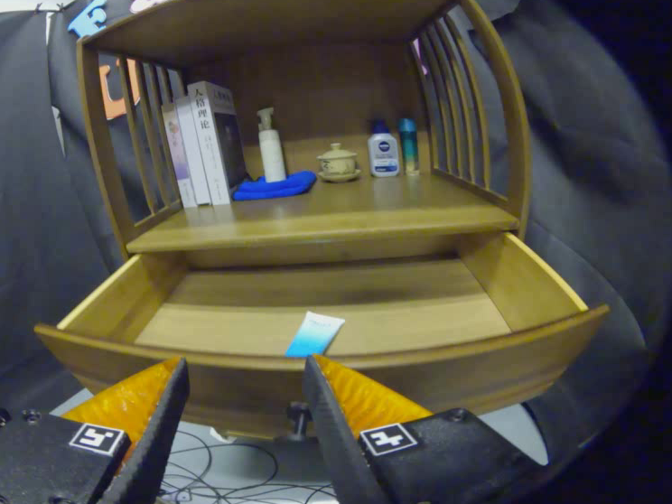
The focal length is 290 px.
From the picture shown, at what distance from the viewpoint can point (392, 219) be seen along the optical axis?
34.8 cm

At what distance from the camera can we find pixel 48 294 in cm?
65.3

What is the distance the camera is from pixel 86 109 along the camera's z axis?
0.711 feet

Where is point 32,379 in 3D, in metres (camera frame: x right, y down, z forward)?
(-1.059, 0.597, 0.510)

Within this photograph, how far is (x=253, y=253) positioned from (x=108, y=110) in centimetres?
89.2

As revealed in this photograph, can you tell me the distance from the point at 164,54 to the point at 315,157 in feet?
1.37

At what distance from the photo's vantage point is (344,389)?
0.11 meters

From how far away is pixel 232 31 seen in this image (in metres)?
0.34

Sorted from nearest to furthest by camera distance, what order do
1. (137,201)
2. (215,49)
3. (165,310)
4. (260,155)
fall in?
(165,310), (215,49), (260,155), (137,201)

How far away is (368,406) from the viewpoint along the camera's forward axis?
0.10 meters

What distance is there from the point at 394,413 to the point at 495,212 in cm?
34.7

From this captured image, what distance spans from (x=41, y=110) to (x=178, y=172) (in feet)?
2.71

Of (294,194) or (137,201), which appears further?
(137,201)

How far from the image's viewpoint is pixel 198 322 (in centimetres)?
34.5

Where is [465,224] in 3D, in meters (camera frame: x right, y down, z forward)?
(0.158, -0.035, 0.322)

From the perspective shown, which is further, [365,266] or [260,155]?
[260,155]

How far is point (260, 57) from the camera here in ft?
1.62

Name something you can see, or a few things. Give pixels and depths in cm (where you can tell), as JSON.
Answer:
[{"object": "wooden drawer", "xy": [506, 277]}, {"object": "saucer", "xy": [340, 178], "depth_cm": 56.8}, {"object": "white pump bottle", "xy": [270, 146], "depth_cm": 56.3}, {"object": "countertop stand books", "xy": [206, 143], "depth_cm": 44.2}, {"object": "blue cloth", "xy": [281, 189], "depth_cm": 51.1}]
